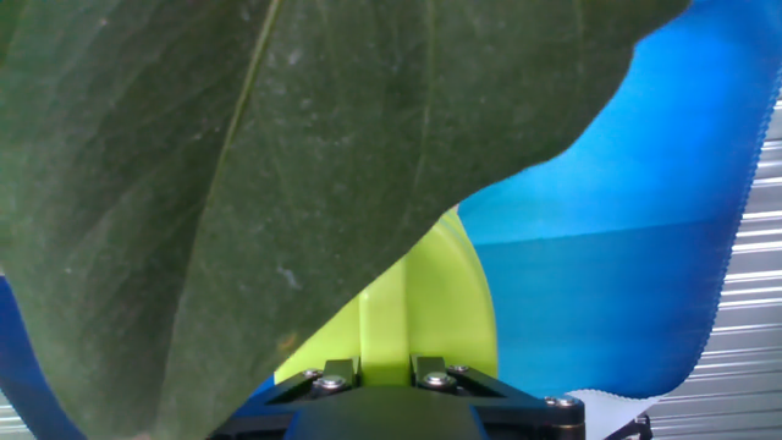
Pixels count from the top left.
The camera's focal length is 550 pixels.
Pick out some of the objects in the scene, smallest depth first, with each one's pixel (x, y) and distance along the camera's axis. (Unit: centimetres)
1. large green leaf: [197, 187], 10.1 cm
2. blue cloth: [605, 262], 57.1 cm

